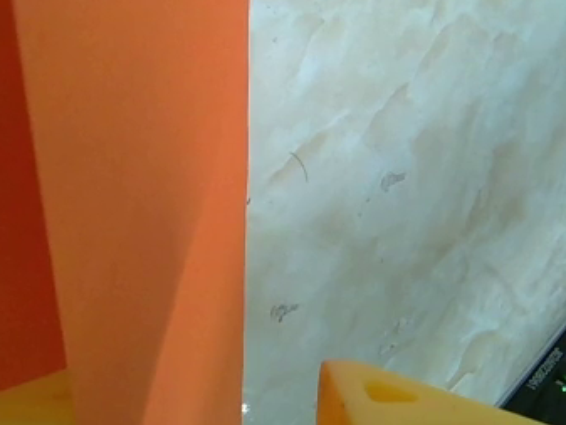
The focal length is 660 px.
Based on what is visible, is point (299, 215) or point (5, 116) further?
point (299, 215)

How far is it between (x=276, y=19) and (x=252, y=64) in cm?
1.1

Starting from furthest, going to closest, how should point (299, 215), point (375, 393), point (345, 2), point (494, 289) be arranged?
point (494, 289) → point (299, 215) → point (345, 2) → point (375, 393)

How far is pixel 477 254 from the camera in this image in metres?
0.29

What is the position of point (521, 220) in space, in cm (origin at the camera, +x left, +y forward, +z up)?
(-10.9, 31.5, -0.3)

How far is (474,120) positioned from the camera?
0.772ft

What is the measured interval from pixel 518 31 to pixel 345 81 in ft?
0.33

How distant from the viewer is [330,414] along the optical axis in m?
0.09

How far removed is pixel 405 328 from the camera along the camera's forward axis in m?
0.26

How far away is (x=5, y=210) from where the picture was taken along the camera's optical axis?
99 millimetres

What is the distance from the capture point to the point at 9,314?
0.351ft

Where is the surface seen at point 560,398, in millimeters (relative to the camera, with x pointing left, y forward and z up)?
(-167, 426, -111)

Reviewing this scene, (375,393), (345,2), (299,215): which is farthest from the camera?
(299,215)

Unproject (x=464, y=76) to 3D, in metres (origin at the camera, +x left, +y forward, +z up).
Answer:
(-0.059, 0.217, 0.044)

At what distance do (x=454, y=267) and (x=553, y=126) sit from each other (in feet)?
0.28

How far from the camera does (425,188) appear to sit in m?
0.23

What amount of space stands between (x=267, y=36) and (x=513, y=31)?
127 millimetres

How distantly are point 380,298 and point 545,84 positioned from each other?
117mm

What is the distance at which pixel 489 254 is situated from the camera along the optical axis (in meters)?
0.30

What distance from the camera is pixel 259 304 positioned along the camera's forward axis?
177mm

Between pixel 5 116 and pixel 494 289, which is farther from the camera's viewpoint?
pixel 494 289

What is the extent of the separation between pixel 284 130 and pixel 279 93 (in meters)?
0.01
